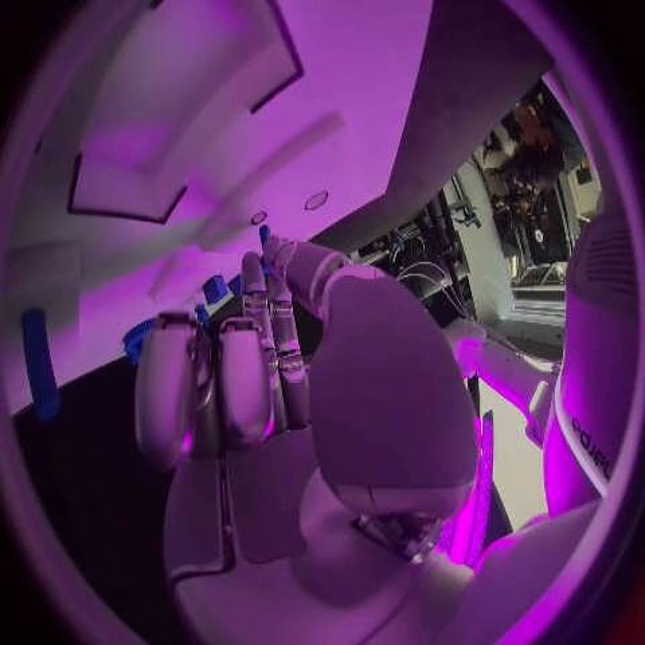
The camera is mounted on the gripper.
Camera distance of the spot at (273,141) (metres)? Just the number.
0.067
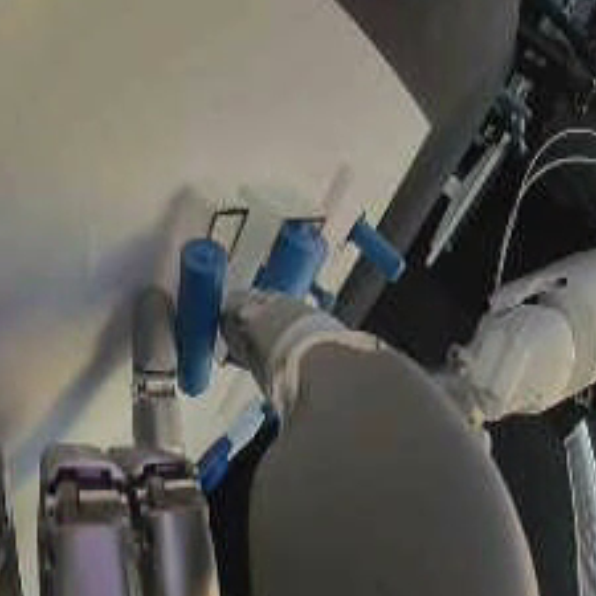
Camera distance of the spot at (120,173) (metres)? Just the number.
0.088
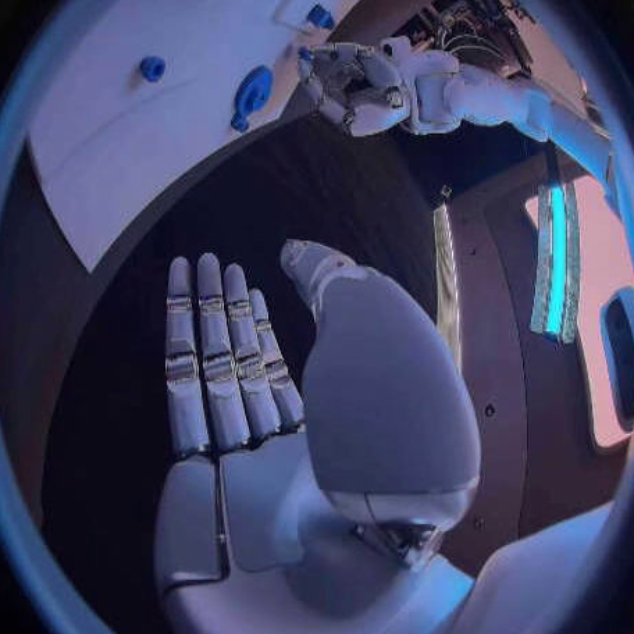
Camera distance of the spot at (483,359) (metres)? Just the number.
1.211
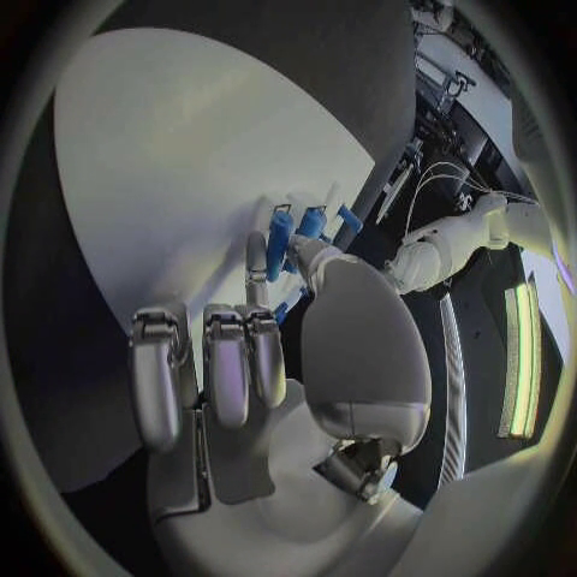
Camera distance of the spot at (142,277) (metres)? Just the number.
0.071
